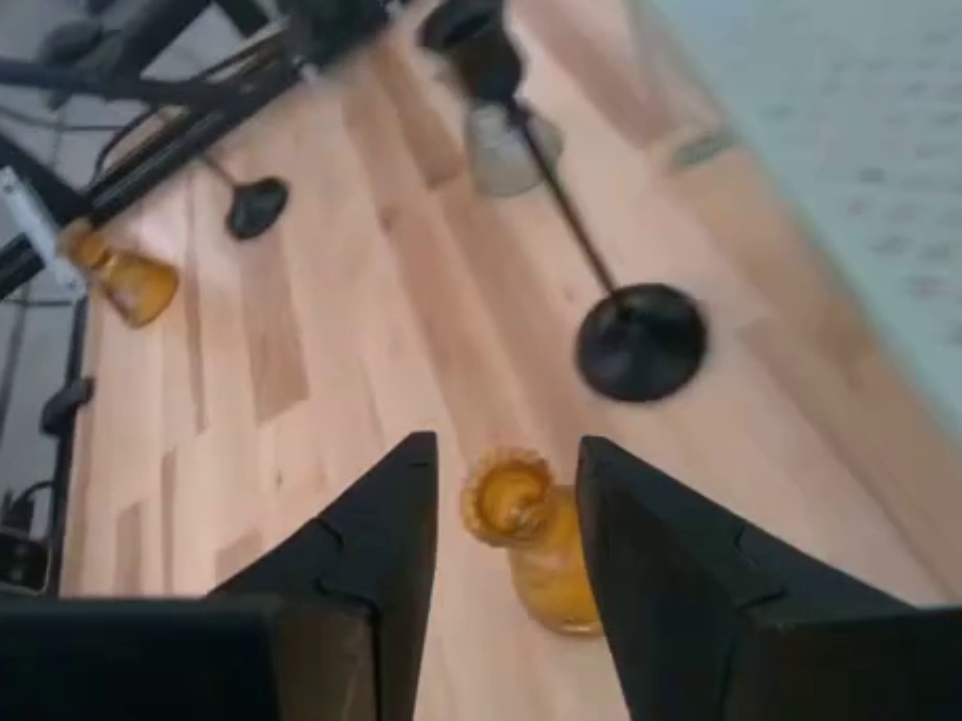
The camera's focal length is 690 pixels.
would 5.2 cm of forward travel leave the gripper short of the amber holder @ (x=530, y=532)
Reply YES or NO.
YES
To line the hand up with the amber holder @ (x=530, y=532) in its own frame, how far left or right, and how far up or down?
Right by 21 mm, down by 95 mm
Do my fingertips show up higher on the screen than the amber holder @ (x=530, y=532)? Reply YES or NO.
YES
